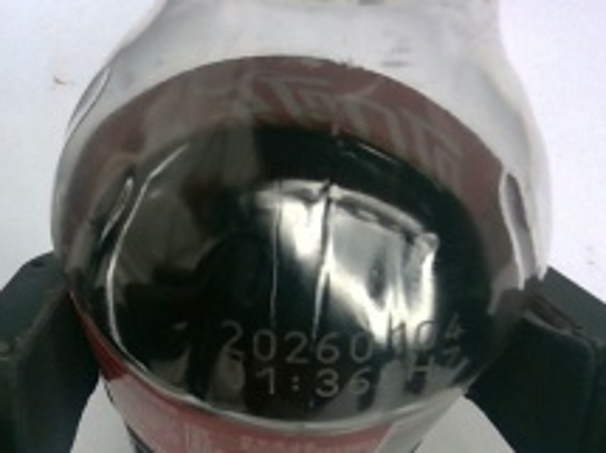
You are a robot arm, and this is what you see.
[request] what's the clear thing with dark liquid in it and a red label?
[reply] It's a bottle of dark drink that looks like cola.
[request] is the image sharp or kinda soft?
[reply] It's a bit soft and grainy, with bright glare on the shiny curved surface.
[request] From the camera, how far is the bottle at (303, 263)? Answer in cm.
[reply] ~6.8 cm
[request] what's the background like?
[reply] plain white surface
